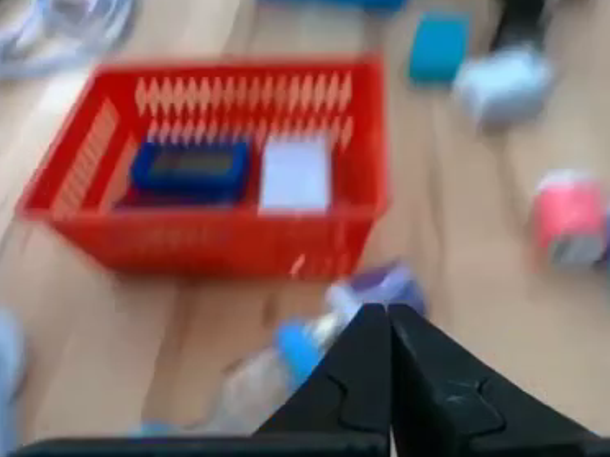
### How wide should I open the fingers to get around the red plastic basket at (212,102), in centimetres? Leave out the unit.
15.1

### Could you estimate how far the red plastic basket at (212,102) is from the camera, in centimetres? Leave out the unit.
29.1

